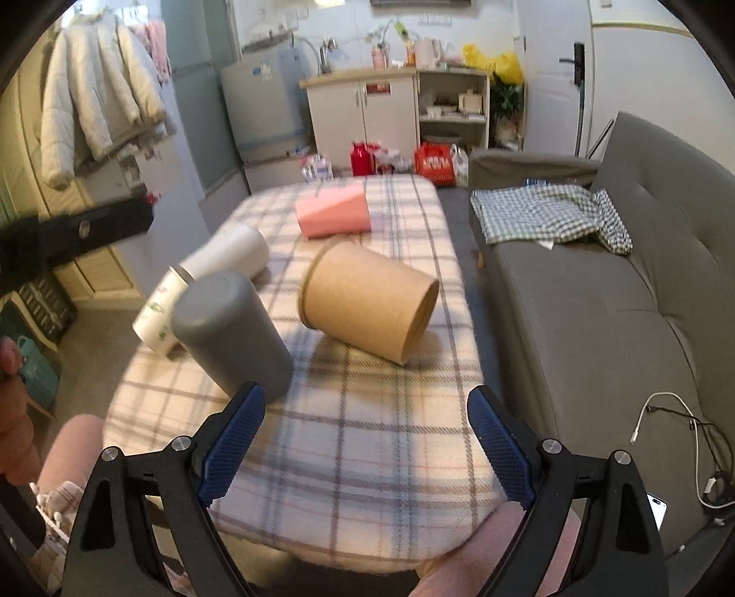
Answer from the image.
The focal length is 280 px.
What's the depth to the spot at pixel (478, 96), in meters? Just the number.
1.411
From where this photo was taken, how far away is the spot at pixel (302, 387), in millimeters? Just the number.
231
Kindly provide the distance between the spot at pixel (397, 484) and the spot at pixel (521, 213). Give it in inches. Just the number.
33.0
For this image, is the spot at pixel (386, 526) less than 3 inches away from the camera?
no
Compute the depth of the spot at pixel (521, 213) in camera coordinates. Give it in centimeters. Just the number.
74.2
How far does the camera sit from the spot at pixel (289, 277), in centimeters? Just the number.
33.9
